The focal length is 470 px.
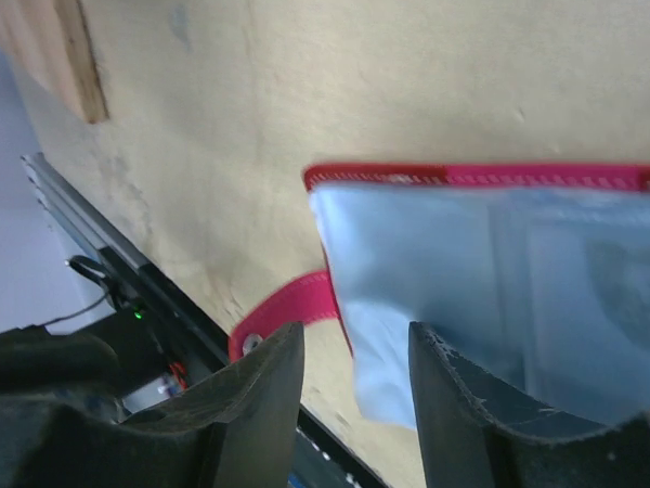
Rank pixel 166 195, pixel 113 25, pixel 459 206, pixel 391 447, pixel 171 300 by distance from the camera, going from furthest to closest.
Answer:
pixel 171 300
pixel 166 195
pixel 113 25
pixel 391 447
pixel 459 206

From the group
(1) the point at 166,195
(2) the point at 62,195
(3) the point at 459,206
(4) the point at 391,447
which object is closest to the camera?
(3) the point at 459,206

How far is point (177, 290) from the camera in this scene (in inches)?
14.05

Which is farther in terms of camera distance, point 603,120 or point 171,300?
point 171,300

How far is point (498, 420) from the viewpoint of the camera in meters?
0.069

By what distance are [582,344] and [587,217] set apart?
0.093 ft

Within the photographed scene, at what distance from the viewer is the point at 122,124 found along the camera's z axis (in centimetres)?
28.8

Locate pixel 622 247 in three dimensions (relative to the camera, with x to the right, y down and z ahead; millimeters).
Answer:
(55, 1, 83)

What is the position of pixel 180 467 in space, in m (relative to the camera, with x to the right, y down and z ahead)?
(-0.015, 0.023, 0.049)

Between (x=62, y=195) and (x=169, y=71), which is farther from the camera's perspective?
(x=62, y=195)

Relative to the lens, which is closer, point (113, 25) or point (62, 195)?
point (113, 25)

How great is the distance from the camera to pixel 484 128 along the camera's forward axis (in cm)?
10.7

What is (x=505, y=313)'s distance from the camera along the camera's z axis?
11.2cm

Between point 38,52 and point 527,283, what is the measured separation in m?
0.335

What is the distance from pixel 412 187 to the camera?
0.410 feet

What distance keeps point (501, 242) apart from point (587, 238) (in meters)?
0.021

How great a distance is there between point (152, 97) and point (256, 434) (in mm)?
207

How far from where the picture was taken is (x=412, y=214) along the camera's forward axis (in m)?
0.127

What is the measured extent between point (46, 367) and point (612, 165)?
0.140 m

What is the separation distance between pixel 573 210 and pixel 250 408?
0.071m

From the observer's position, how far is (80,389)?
0.125 metres

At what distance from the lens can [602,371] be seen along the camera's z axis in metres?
0.094

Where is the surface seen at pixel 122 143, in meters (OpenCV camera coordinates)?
(-0.125, -0.062, 0.303)
